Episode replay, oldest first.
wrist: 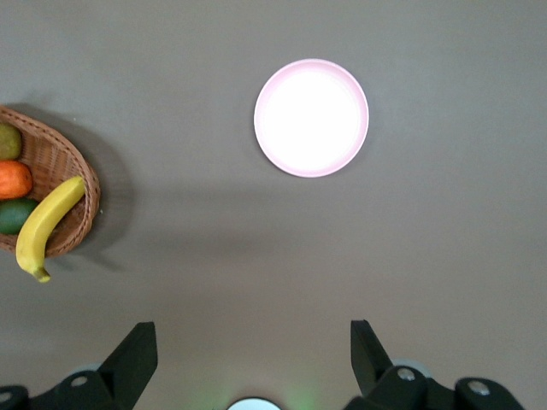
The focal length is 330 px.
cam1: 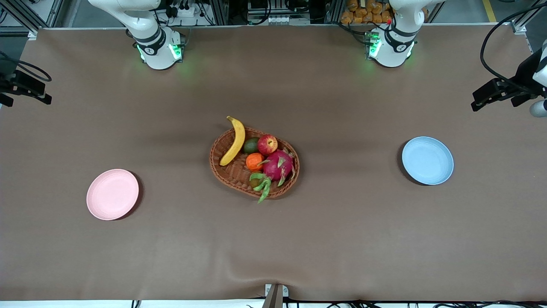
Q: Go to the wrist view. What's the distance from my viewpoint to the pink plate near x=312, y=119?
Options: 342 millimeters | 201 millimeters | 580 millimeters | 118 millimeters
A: 580 millimeters
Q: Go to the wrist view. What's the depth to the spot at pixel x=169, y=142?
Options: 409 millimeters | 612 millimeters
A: 612 millimeters
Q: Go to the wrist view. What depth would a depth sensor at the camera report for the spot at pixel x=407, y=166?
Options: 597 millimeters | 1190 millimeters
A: 597 millimeters
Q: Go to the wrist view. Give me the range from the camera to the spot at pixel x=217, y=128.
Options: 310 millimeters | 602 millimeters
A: 602 millimeters
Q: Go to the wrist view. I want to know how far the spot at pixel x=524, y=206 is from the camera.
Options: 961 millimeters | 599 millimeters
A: 599 millimeters
